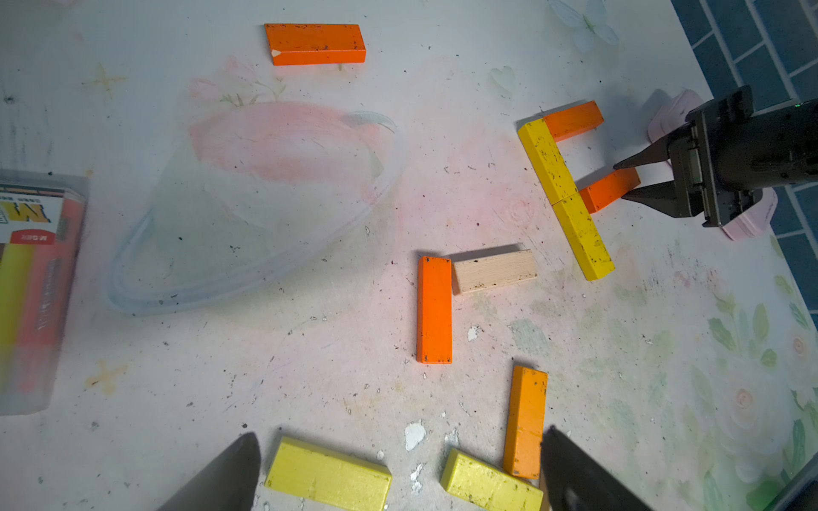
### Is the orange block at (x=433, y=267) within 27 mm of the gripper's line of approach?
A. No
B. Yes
A.

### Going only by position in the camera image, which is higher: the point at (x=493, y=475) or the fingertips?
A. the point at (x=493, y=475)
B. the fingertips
B.

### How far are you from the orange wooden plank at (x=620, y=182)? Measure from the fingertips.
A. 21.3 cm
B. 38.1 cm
B.

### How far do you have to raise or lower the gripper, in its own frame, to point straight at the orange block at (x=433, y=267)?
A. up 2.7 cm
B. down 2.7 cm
B.

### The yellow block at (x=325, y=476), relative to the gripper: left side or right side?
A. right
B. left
B.

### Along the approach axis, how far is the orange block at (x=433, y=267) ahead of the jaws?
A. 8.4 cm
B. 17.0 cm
B.

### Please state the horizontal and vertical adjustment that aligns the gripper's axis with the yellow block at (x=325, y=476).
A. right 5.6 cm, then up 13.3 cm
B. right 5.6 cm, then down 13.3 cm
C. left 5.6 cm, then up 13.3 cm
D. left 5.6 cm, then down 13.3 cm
D.

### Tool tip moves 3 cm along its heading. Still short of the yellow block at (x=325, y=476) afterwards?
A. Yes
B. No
A.

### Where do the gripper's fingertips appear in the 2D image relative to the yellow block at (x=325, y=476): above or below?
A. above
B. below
A.

